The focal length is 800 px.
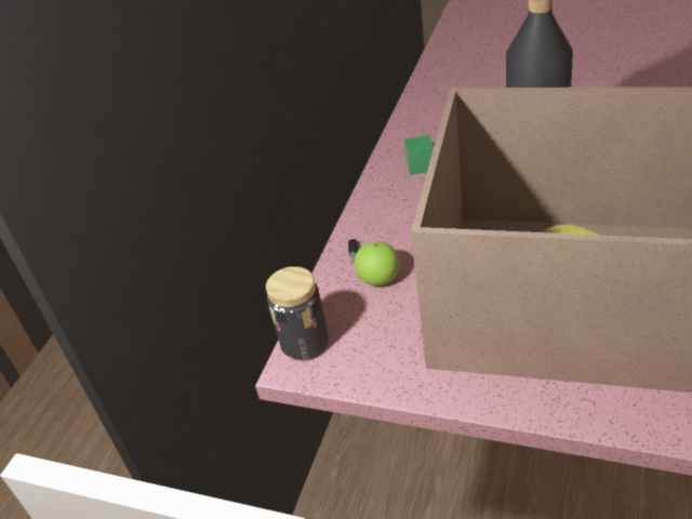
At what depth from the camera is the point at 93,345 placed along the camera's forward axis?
1.106 meters

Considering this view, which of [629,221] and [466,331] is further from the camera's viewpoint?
[629,221]

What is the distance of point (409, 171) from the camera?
129.7cm

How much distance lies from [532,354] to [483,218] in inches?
12.09

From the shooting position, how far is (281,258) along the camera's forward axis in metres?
1.699

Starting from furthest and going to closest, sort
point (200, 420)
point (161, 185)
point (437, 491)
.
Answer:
point (437, 491) → point (200, 420) → point (161, 185)

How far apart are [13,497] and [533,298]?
1.717m

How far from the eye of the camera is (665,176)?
1.060m

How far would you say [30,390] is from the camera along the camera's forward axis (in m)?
2.357

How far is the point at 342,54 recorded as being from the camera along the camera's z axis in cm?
191.7

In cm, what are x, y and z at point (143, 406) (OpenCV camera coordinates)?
(-31.7, 22.9, 124.3)

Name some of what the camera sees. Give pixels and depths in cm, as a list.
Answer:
- cube (418,154): 127.1 cm
- jar (297,313): 96.3 cm

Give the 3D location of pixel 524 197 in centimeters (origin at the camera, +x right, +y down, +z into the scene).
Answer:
(25.5, -8.9, 113.5)

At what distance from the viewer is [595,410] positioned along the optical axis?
2.967ft

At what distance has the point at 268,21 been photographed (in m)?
1.519

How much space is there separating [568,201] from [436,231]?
365mm

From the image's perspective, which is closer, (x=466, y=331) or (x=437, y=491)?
(x=466, y=331)

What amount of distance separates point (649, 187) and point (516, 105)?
218 mm
